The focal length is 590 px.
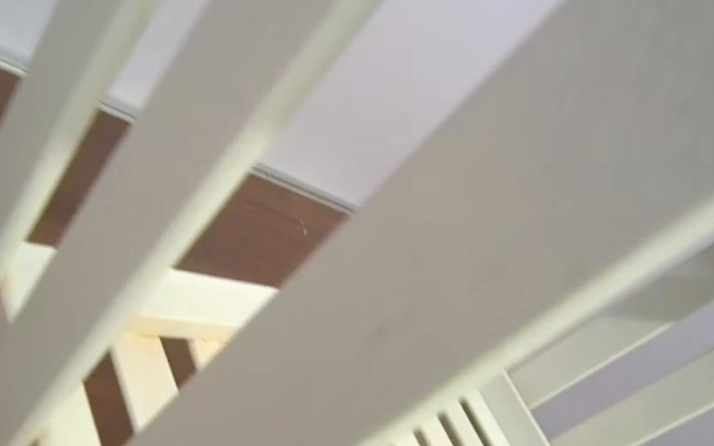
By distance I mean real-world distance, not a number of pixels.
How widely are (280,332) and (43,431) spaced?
7.9 centimetres

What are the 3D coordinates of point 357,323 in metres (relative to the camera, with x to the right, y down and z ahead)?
(0.000, 0.011, 0.069)

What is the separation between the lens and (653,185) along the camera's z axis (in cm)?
5.7

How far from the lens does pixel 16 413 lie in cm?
11.1

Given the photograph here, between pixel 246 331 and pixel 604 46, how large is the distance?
48 mm

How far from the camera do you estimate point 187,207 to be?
0.284 feet

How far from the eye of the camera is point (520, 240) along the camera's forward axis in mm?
61

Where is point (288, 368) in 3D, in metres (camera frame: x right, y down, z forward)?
(-0.009, 0.018, 0.073)

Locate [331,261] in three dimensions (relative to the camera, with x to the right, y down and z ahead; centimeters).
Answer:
(-0.3, 0.5, 7.1)

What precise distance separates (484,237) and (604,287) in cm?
1.1

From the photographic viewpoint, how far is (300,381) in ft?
0.24

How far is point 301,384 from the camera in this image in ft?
0.23

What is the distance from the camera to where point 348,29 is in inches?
3.03

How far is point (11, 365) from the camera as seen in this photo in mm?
114

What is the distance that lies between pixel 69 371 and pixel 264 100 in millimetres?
63

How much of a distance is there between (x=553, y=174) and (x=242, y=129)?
1.58 inches

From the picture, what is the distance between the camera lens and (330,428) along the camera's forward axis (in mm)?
69
